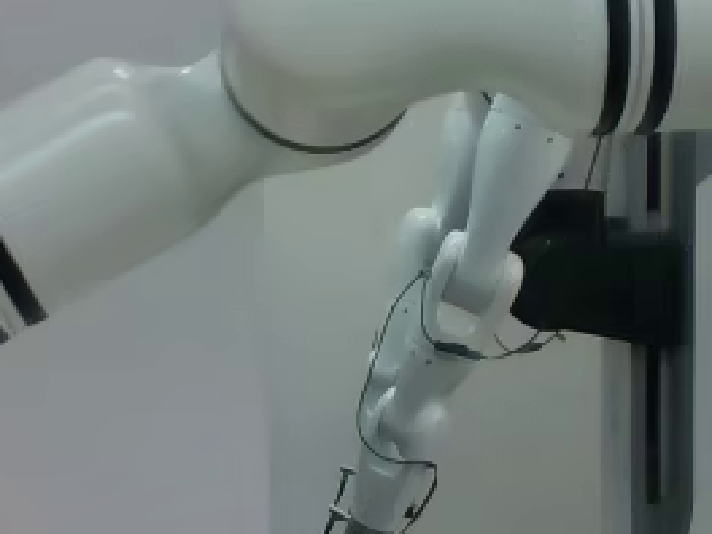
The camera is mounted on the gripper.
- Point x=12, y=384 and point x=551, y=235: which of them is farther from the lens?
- Point x=551, y=235 is further away.
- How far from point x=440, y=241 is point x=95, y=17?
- About 1.34m apart.
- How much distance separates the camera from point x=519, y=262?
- Somewhere near 1.92m.
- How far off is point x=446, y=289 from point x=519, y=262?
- It comes to 0.09m.
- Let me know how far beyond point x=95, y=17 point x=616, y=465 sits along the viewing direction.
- About 1.36m further away.
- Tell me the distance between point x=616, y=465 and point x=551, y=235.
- My estimate is 0.33m.
